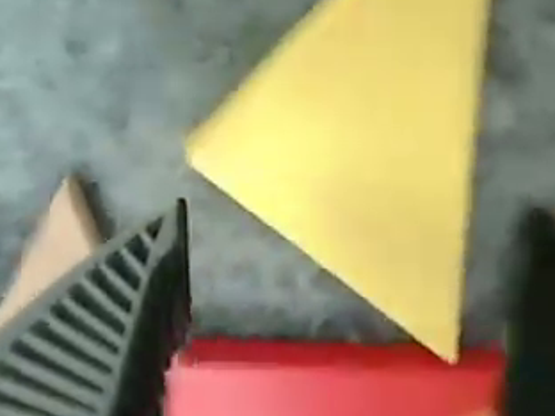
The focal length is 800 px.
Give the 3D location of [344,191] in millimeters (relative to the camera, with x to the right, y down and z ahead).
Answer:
(12, -3, 150)

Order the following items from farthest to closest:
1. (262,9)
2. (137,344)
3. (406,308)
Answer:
(406,308)
(262,9)
(137,344)

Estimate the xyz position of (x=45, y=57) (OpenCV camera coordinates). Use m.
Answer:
(-0.041, -0.026, 0.139)

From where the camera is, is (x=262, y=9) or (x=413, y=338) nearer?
(x=262, y=9)

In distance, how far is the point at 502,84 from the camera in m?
0.144

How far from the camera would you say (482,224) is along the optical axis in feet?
0.516

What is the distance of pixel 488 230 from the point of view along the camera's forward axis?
0.518ft

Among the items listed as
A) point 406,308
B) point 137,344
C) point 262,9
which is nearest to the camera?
point 137,344

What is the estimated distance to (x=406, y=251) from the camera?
157 millimetres

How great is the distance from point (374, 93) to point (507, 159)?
3.0 centimetres

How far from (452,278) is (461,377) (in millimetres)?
23

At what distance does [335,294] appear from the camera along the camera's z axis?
164 millimetres

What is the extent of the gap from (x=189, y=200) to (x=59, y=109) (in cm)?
2.9

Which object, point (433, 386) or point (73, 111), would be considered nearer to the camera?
point (73, 111)

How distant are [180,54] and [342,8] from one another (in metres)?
0.030

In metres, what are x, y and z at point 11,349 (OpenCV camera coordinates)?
(-0.031, 0.016, 0.095)

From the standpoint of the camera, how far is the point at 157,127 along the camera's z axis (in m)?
0.145

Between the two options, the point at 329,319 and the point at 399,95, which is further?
the point at 329,319

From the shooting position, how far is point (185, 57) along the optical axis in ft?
0.457

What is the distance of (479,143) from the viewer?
14.9 cm

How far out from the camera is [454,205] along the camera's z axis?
0.154 m
